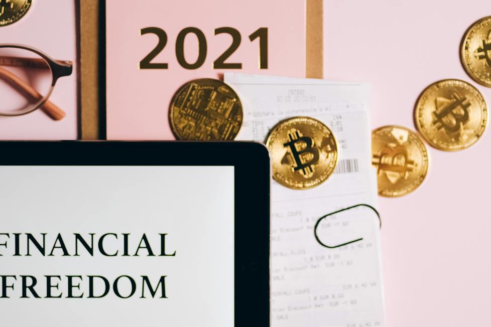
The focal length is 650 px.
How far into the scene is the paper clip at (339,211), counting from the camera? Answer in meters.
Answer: 0.357 m
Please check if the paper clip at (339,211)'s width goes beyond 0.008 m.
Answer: Yep
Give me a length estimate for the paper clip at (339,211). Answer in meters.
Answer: 0.038 m
